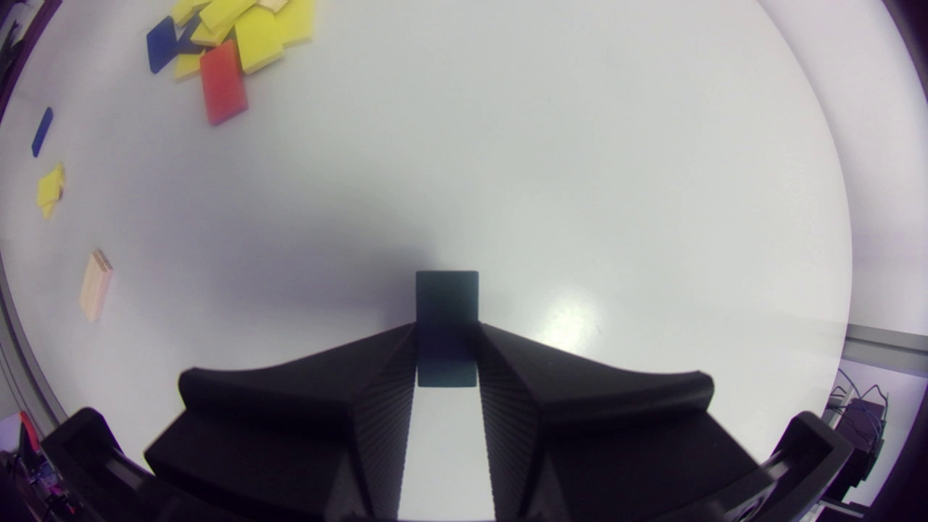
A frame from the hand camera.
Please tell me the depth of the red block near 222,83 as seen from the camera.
~118 mm

